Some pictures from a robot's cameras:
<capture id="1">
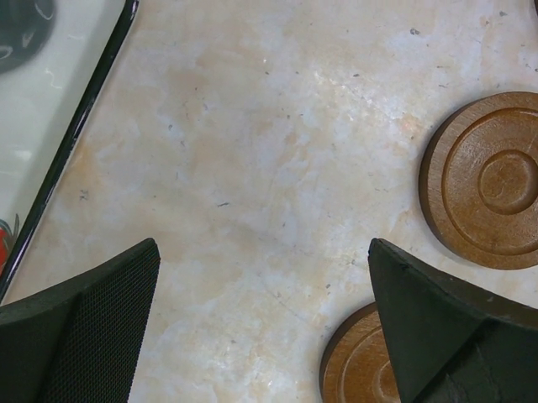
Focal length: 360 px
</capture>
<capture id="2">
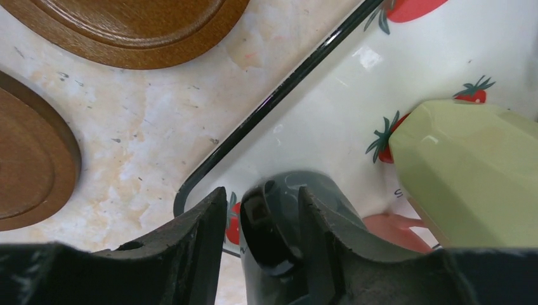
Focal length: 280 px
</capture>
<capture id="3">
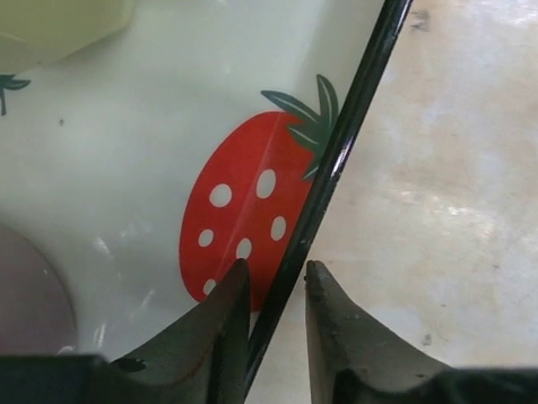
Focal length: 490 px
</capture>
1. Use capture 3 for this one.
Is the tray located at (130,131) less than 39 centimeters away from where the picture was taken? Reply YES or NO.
YES
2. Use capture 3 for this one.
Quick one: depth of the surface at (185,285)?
Estimated at 16.1 centimeters.
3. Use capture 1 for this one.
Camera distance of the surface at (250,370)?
It's roughly 23.6 centimeters from the lens.
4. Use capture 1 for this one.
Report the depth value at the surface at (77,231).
Approximately 21.9 centimeters.
